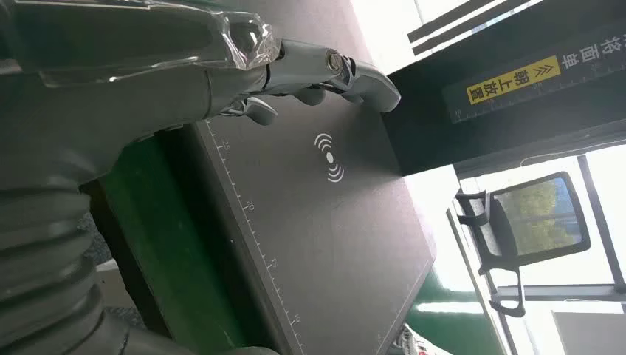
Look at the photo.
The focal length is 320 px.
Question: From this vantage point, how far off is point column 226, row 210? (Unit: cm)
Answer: 25.3 cm

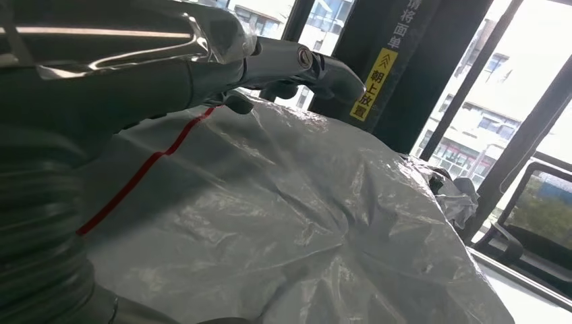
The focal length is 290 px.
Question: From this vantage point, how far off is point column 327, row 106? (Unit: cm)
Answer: 43.7 cm

